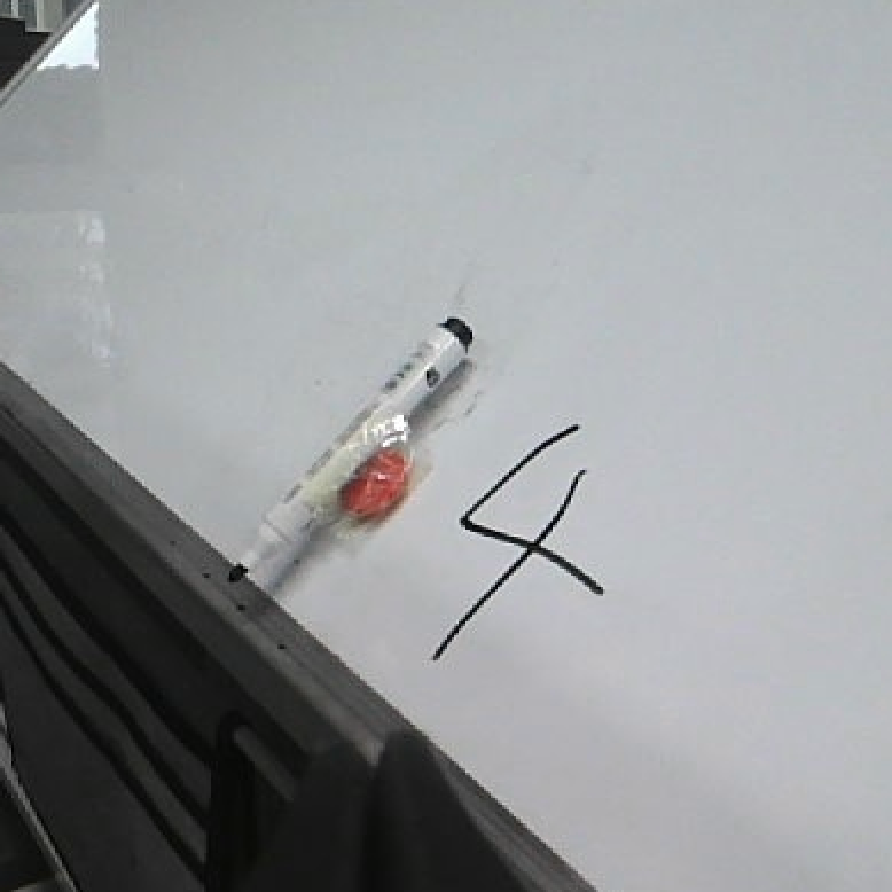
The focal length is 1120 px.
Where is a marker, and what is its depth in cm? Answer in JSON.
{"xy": [308, 505], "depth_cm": 41.6}
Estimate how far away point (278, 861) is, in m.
0.09
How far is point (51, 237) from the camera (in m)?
0.71
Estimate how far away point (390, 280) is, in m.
0.49
